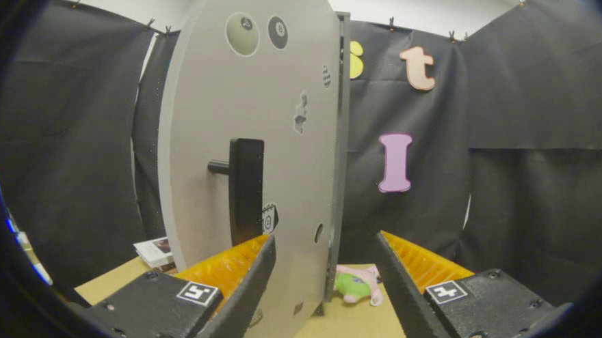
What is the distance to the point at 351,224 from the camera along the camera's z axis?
3.192ft

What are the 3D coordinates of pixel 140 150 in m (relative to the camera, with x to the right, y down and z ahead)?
(-0.816, -0.091, 0.922)

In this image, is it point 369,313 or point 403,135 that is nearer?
point 369,313

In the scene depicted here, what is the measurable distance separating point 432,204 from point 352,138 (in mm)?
516

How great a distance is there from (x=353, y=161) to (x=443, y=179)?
0.444 m

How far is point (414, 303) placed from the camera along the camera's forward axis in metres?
0.075

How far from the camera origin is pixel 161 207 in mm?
951

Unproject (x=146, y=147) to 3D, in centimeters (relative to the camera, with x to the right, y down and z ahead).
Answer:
(-77.2, -10.6, 92.3)

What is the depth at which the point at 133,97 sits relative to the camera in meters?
0.865

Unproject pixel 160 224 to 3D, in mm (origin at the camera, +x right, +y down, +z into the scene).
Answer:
(-728, 340, 962)

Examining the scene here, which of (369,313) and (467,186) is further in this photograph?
(467,186)

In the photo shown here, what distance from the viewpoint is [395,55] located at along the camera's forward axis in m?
0.850

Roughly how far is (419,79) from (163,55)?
4.352 ft

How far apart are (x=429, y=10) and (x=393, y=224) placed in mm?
1578

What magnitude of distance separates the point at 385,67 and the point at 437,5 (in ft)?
3.144

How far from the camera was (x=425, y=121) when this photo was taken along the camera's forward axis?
0.867 metres

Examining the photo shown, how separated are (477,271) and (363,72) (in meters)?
1.327

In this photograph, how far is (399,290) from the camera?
9.7cm

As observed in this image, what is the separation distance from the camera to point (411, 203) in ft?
3.026

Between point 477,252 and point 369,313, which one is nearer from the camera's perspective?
point 369,313

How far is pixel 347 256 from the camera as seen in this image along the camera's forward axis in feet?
3.264
